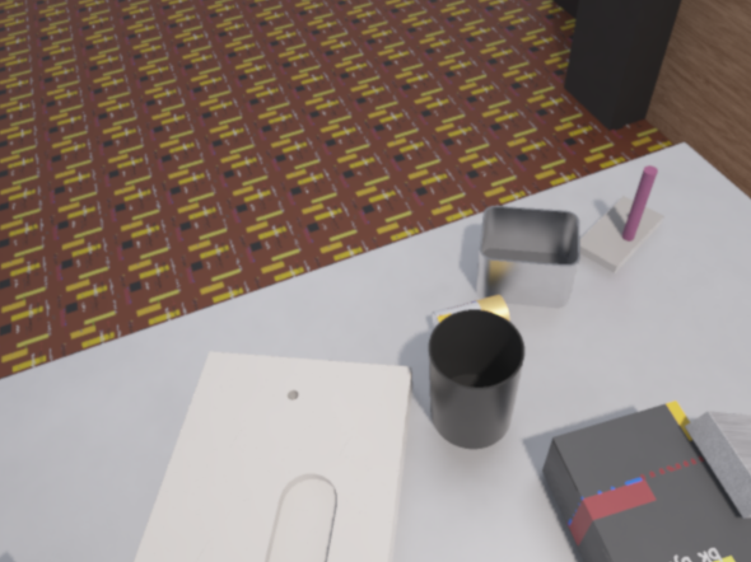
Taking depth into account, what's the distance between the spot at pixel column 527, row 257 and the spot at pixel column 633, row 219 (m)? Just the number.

0.08

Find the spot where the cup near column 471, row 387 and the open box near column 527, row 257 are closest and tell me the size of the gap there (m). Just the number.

0.07

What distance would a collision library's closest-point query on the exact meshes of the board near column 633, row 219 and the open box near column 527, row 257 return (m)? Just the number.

0.01

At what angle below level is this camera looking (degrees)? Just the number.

51

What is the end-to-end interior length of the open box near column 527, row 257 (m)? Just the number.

0.07

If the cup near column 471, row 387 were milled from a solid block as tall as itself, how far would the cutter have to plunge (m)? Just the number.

0.07

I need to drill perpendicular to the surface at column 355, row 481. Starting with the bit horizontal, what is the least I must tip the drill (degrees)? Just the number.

90

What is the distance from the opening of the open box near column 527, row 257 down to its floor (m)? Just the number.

0.05

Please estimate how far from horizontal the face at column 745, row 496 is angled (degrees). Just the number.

54

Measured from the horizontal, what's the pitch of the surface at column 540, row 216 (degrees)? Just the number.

89

